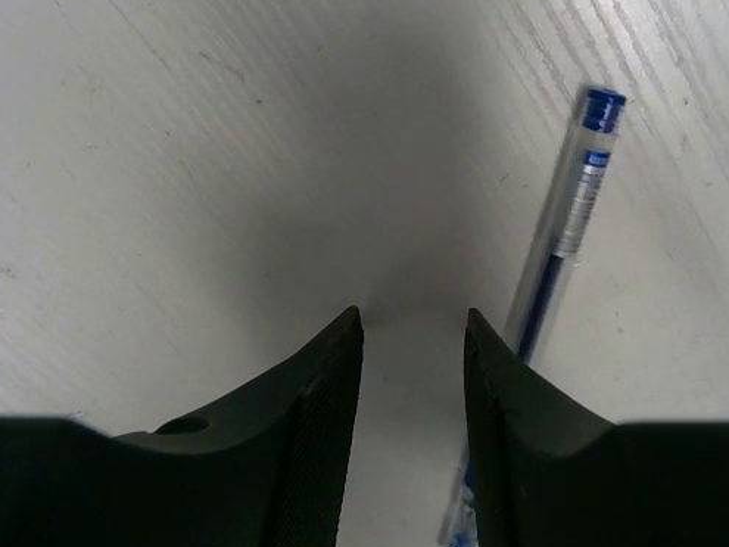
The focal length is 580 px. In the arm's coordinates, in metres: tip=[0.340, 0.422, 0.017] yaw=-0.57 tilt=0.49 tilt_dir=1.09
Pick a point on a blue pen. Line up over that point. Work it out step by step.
Blue pen: at (578, 177)
Where the gripper would land: (412, 318)
Offset right in the picture: about 0.039 m
Offset up in the picture: about 0.039 m
Picture right, in the arm's axes = (cos(yaw), sin(yaw)) = (cos(-0.57), sin(-0.57)) = (0.842, -0.540)
Picture up, in the arm's axes = (-sin(yaw), cos(yaw)) = (0.540, 0.842)
Move = offset right * picture right + offset up * picture up = 0.039 * (0.842, -0.540) + 0.039 * (0.540, 0.842) = (0.054, 0.012) m
Goal = tip + move = (0.340, 0.422) + (0.054, 0.012) = (0.394, 0.434) m
Distance to move = sqrt(0.054^2 + 0.012^2) = 0.055 m
Lined up to begin with (within 0.02 m)? 0.055 >= 0.02, so no
